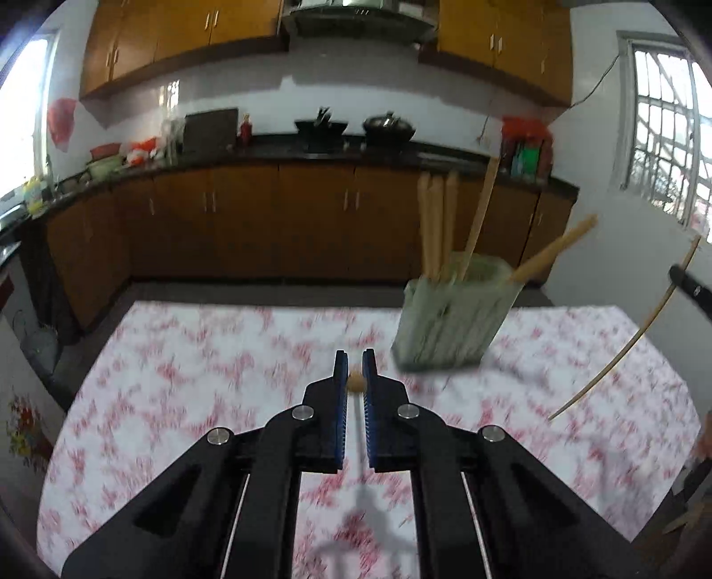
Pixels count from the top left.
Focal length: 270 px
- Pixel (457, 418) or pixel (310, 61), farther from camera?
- Pixel (310, 61)
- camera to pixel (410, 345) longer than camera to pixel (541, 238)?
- No
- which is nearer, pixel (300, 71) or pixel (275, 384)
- Pixel (275, 384)
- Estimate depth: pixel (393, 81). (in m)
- 1.46 meters
